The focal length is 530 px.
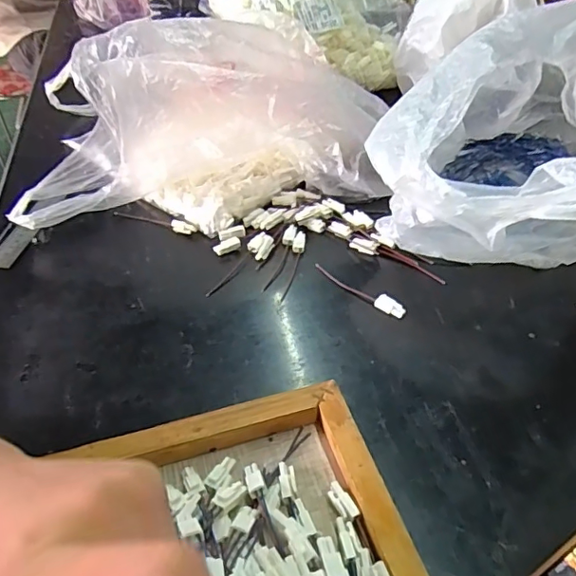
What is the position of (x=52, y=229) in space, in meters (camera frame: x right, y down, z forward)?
(-0.248, -0.060, 0.562)

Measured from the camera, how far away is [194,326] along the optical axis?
458mm

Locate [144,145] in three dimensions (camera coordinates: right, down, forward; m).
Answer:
(-0.148, -0.145, 0.556)

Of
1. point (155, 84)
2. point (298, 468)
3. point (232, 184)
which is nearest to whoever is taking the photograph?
point (298, 468)

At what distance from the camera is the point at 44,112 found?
2.510 feet

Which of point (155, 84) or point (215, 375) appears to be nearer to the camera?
point (215, 375)

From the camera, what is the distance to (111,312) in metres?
0.47

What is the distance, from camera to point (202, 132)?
54.6cm

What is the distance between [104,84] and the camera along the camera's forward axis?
0.51 meters

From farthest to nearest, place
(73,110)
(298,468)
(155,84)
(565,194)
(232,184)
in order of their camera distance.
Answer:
(73,110), (232,184), (155,84), (565,194), (298,468)

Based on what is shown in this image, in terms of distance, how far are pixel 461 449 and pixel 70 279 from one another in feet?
1.25

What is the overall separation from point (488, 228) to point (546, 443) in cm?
17.4

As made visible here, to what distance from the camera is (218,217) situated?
21.74 inches

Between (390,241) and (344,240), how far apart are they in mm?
49

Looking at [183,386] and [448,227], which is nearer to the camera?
[183,386]

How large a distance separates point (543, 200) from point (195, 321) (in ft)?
0.95

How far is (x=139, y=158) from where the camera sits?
22.10 inches

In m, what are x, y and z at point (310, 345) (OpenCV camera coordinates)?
(0.018, 0.049, 0.440)

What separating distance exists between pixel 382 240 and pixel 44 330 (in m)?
0.32

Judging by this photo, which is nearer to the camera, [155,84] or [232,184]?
[155,84]

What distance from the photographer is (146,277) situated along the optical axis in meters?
0.51

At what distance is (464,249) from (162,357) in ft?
0.92

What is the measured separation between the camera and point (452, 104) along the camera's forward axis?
0.46m
